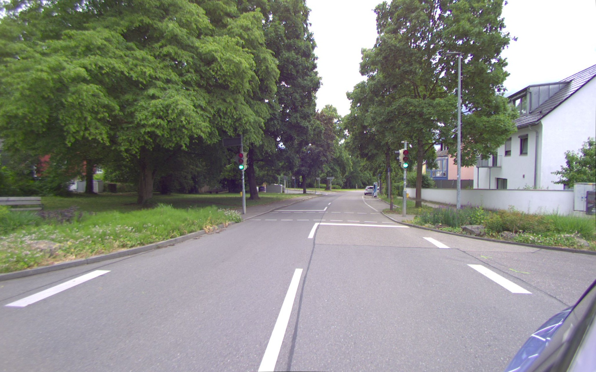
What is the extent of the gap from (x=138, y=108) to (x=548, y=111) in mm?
22154

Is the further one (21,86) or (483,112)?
(483,112)

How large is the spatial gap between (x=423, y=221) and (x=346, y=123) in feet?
67.5

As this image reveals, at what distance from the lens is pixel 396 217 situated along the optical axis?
44.2ft

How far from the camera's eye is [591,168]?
14.9 metres

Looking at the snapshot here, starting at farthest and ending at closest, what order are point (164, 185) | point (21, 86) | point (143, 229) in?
point (164, 185) → point (21, 86) → point (143, 229)

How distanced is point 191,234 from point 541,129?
2167 cm

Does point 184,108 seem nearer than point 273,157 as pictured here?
Yes

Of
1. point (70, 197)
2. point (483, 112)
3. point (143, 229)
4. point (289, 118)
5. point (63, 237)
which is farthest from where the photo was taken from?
point (70, 197)

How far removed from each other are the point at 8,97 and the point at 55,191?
59.3ft

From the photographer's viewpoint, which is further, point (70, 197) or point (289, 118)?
point (70, 197)

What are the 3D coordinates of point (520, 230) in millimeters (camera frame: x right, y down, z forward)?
(6125, 1246, 8351)

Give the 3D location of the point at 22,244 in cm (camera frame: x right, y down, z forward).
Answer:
(-465, 102, 529)

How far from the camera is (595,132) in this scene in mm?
18169

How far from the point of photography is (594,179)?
13671 millimetres

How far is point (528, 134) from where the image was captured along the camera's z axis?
2094 cm

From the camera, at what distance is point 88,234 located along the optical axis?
6.22 meters

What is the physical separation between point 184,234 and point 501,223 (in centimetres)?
857

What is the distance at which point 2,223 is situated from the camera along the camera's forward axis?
7.44 m

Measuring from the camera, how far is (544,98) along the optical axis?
70.0 ft

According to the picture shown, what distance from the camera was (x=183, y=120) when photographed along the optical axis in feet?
33.4

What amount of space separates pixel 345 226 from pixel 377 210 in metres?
8.63

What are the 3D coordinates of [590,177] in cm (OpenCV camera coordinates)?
(1325, -21, 1378)
